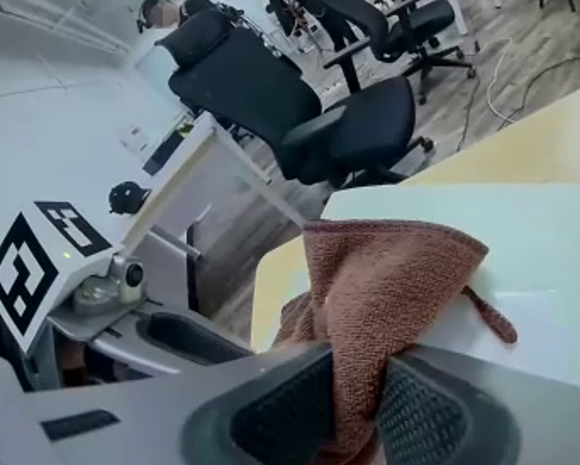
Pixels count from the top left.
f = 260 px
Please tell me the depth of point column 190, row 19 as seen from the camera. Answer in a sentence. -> The depth is 861 millimeters.
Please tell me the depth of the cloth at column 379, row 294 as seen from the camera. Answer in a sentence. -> The depth is 90 millimeters.
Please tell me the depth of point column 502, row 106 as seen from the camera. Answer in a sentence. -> The depth is 950 millimeters.
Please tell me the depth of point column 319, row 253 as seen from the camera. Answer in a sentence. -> The depth is 112 millimeters.
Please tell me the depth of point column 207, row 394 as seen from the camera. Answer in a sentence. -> The depth is 68 millimeters.
